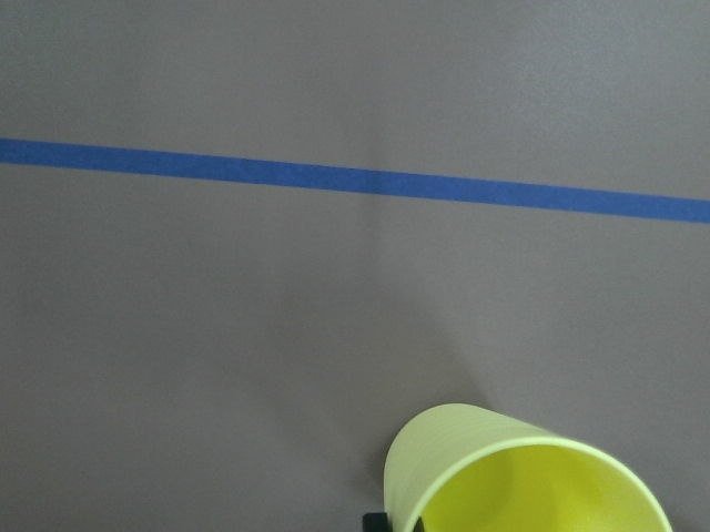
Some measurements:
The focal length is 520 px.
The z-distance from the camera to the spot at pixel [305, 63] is 0.215 m.
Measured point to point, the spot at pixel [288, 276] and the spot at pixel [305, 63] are 0.089 m apart.
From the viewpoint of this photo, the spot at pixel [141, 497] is 0.206 m away.
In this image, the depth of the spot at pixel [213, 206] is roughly 0.211 m.
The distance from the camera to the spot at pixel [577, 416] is 0.214 m.
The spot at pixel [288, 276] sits 0.211 m from the camera.
